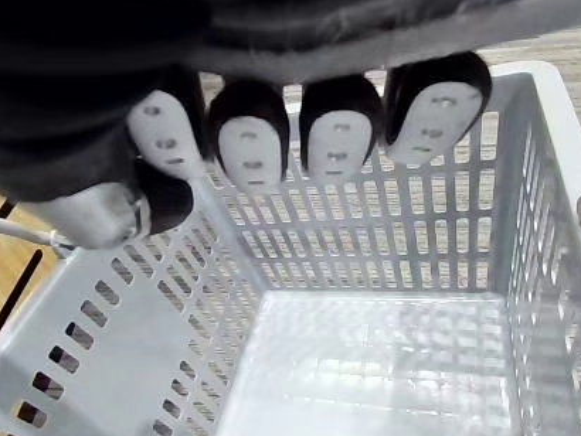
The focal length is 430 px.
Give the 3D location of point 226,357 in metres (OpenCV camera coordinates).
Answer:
(-0.056, 0.120, 0.372)

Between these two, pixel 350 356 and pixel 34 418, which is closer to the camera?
pixel 34 418

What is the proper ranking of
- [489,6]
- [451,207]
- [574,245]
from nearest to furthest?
[489,6] < [574,245] < [451,207]

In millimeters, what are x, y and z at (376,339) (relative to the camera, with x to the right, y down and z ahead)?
(73, 103, 380)

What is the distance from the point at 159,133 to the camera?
8.7 cm

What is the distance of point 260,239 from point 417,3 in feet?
1.069

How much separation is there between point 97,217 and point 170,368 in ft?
0.799

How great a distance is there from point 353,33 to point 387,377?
1.117ft

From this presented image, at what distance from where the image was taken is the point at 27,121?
0.192ft

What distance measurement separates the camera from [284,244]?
1.250ft

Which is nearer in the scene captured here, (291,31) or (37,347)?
(291,31)

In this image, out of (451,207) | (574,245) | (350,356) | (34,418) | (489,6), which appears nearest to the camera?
(489,6)

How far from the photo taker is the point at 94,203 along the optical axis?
87 mm

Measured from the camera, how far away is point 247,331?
1.324ft

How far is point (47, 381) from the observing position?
0.734 ft

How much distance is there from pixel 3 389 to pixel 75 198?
0.168 meters

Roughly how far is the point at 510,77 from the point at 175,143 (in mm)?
205

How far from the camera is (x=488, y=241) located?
330 mm

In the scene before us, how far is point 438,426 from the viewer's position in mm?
331

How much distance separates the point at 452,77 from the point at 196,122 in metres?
0.050

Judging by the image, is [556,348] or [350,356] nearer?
[556,348]

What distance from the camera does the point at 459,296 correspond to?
0.381 m

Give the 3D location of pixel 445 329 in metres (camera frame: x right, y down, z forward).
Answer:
(0.127, 0.091, 0.369)
